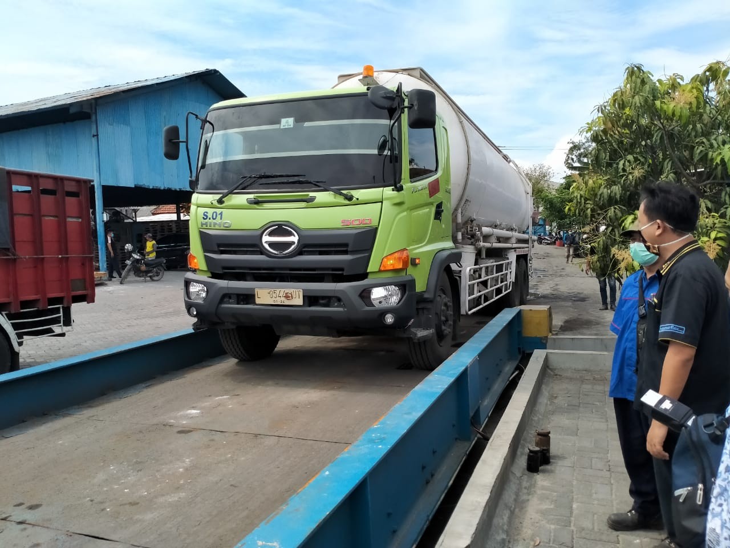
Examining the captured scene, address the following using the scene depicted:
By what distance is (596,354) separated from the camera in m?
6.39

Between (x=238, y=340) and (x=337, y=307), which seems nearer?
(x=337, y=307)

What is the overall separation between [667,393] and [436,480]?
1486 millimetres

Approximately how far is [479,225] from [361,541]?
19.2 feet

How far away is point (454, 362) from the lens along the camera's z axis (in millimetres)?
4148

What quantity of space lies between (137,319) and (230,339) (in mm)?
6756

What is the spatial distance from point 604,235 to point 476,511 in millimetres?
5370

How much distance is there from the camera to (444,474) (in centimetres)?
348

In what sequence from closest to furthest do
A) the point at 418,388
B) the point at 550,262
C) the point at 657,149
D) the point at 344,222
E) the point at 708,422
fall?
1. the point at 708,422
2. the point at 418,388
3. the point at 344,222
4. the point at 657,149
5. the point at 550,262

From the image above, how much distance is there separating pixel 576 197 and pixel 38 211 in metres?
6.54

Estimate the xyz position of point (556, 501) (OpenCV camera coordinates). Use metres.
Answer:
(1.17, 1.39, 3.51)

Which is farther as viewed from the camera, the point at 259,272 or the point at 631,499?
the point at 259,272

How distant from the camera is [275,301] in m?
4.85

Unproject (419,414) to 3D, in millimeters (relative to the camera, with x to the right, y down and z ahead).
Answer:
(284, 730, 3002)

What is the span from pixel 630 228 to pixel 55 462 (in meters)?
3.62

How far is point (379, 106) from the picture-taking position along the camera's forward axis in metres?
4.92

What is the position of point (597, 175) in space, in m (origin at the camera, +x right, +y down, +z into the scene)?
(2.99, -1.26, 7.39)

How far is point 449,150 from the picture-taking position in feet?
21.0

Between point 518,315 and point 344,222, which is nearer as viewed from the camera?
point 344,222

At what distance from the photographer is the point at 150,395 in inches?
193

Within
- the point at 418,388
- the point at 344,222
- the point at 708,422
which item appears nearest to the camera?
the point at 708,422

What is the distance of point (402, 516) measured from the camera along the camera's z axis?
2799 mm

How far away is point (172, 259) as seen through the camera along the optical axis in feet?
76.4
